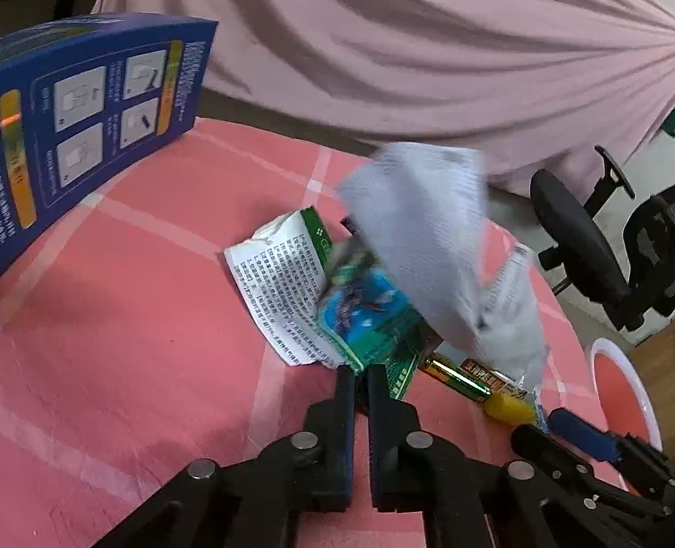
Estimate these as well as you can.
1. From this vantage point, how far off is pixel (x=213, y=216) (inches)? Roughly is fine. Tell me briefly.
Its depth is about 6 inches.
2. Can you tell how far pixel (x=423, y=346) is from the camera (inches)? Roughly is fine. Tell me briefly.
Its depth is about 5 inches.
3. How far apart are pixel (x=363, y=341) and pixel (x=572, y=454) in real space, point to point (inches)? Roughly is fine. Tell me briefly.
Somewhere around 5 inches.
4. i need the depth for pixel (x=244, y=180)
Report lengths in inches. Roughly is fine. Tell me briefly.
That's 7 inches.
